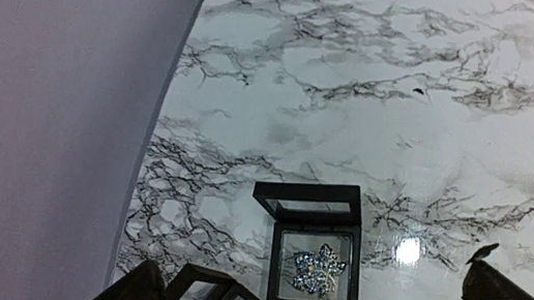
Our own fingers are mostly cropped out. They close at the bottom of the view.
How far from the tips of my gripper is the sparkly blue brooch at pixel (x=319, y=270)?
The straight-line distance between the gripper tips and the sparkly blue brooch at pixel (x=319, y=270) is 180 mm.
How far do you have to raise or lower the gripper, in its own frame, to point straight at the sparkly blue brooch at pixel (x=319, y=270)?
The up/down move of the end effector in its own frame that lines it up with the sparkly blue brooch at pixel (x=319, y=270) is 138 mm down.
